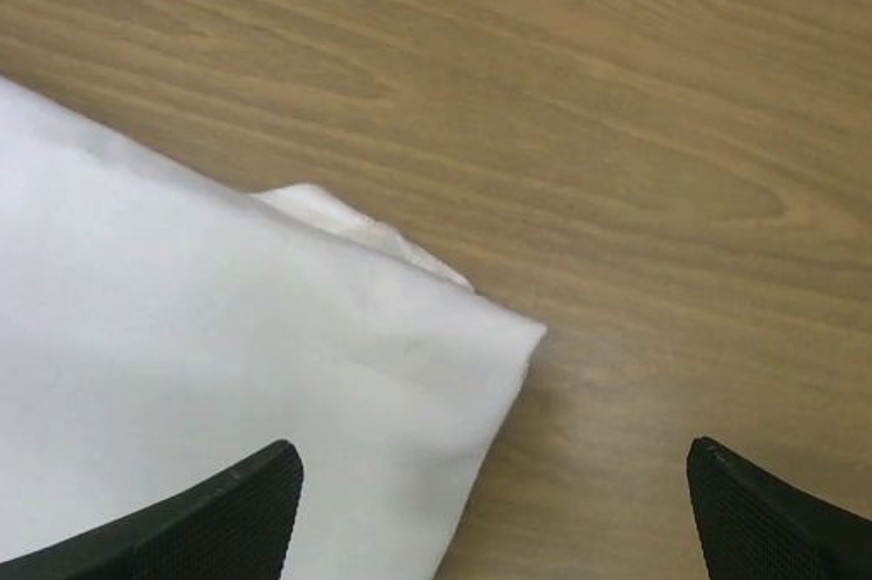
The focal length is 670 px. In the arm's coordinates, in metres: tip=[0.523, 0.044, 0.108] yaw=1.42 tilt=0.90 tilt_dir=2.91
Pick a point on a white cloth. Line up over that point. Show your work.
White cloth: pixel (169, 322)
Where the gripper would land: (478, 435)
Gap right in the image ≈ -0.095 m
Gap up in the image ≈ 0.036 m
Image right, in the arm's axes = (cos(yaw), sin(yaw)) = (cos(1.42), sin(1.42)) = (0.150, 0.989)
Image up, in the arm's axes = (-sin(yaw), cos(yaw)) = (-0.989, 0.150)
Move = gap right × image right + gap up × image up = -0.095 × (0.150, 0.989) + 0.036 × (-0.989, 0.150) = (-0.050, -0.089) m
Target = tip + move = (0.523, 0.044) + (-0.050, -0.089) = (0.473, -0.045) m
Length of the move = √((-0.050)² + (-0.089)²) = 0.102 m
Already lined up (within 0.02 m)? 0.102 ≥ 0.02, so no
